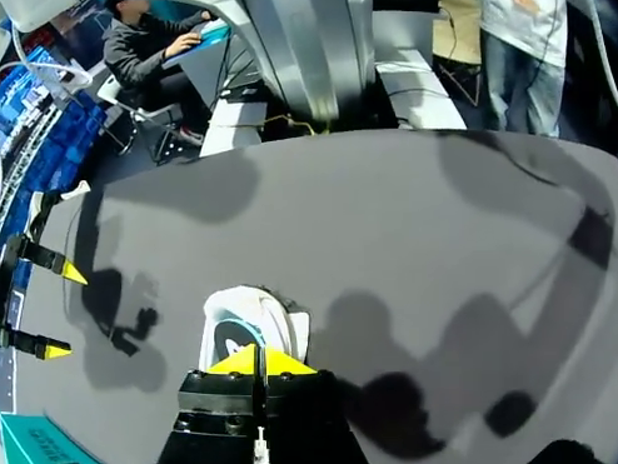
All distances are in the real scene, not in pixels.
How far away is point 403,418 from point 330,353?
11.6 cm

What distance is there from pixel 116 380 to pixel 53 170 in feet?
7.74

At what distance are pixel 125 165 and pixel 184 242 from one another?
2.02m

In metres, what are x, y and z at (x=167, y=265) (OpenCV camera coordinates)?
(-0.217, 0.050, 0.363)

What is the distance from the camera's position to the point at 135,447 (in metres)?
0.24

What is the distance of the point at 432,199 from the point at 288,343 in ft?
0.83

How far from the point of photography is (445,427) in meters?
0.20

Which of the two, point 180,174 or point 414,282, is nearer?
point 414,282

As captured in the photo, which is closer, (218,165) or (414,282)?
(414,282)

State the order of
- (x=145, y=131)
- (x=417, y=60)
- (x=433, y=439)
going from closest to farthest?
(x=433, y=439)
(x=417, y=60)
(x=145, y=131)

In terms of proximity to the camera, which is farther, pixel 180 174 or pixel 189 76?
pixel 189 76

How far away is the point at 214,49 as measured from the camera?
0.81 metres

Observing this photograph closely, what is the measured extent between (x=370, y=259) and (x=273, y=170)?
0.20 meters

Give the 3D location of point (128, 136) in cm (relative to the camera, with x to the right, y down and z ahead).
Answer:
(-168.0, -95.8, 198.7)

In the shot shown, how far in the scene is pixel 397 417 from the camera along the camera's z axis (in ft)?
0.74

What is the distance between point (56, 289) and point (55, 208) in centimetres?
34.3

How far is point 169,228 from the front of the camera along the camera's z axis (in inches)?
15.51

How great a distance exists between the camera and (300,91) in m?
0.65

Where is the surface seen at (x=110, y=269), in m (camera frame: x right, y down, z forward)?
(-0.364, 0.065, 0.387)

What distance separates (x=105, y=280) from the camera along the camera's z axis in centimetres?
37.9

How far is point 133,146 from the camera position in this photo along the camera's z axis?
1881 millimetres

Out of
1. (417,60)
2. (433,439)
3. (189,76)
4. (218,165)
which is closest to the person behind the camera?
(433,439)

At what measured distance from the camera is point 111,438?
0.24 metres
